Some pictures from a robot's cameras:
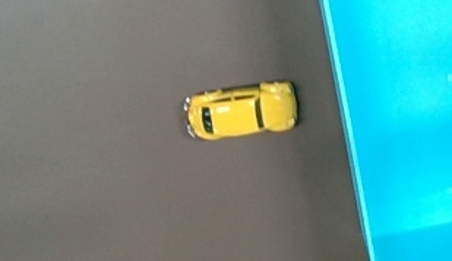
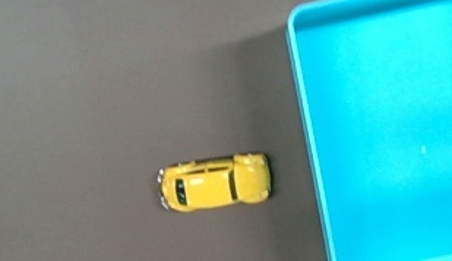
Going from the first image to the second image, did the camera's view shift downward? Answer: No.
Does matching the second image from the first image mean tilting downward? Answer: No.
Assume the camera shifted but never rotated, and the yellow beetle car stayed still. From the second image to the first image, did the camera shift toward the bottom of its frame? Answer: Yes.
